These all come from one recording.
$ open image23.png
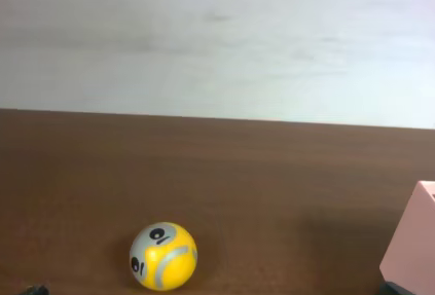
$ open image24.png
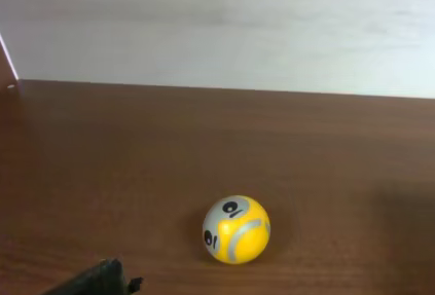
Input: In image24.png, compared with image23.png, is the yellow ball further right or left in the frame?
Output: right
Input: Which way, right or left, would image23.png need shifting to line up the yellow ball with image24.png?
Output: right
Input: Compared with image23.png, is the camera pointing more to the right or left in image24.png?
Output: left
